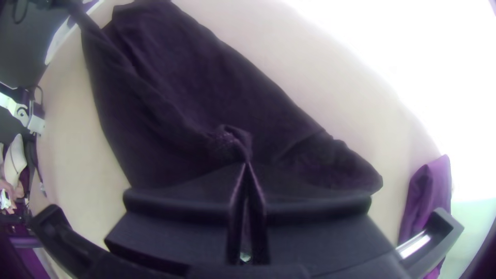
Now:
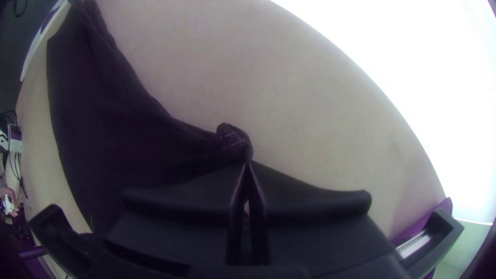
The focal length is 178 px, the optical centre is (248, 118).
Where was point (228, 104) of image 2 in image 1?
[312, 80]
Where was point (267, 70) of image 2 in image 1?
[329, 64]
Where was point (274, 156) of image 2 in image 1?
[340, 109]
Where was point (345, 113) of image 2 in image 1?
[371, 90]
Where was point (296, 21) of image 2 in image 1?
[339, 39]
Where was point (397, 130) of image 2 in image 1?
[400, 103]
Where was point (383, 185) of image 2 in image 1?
[398, 134]
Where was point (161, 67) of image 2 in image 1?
[262, 54]
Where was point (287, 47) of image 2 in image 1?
[337, 53]
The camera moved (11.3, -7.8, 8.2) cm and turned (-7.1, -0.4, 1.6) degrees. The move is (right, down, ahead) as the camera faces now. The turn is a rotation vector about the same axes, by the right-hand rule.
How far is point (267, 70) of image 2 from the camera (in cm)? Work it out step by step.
Same point in image 1: (329, 64)
Lens distortion: too large to triangulate
Depth ≈ 16.2 cm
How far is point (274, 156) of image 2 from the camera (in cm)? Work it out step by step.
Same point in image 1: (340, 109)
Lens distortion: too large to triangulate
Depth ≈ 14.8 cm
